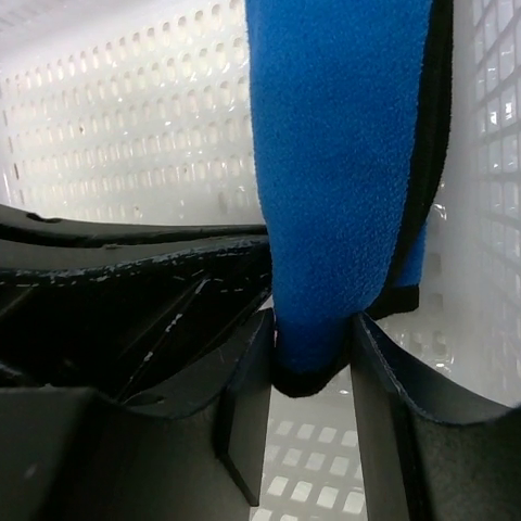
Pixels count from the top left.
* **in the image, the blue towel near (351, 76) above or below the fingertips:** Above.
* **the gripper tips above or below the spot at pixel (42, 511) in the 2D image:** Above.
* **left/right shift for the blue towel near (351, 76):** Right by 11 millimetres.
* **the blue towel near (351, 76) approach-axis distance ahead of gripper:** 34 millimetres.
